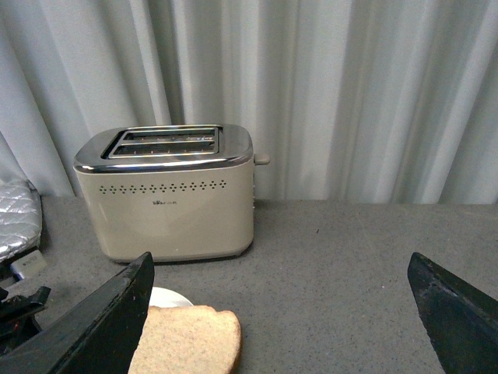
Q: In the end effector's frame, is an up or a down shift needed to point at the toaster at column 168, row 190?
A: Shift down.
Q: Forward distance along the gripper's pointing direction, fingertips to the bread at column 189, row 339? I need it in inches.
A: Looks like 5.8 inches.
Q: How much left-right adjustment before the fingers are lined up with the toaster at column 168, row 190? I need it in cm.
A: My estimate is 11.9 centimeters left.
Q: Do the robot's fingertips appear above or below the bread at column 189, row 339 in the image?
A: In the image, the robot's fingertips are above the bread at column 189, row 339.
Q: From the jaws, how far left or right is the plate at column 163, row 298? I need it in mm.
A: Best guess: 128 millimeters left.
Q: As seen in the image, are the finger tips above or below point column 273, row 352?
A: In the image, the finger tips are above point column 273, row 352.
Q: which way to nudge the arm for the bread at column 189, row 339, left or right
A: Looks like left.
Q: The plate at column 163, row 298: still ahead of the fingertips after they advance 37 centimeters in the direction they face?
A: No.
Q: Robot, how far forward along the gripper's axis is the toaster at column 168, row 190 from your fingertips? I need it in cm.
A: About 28.9 centimeters, forward only.
